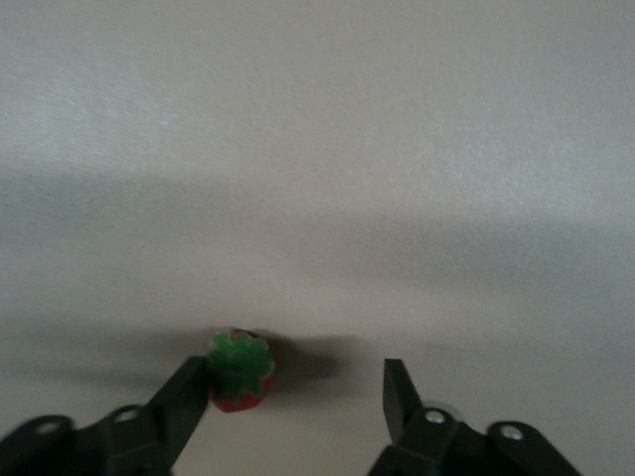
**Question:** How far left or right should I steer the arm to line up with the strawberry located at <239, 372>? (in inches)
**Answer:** 0.8 to the left

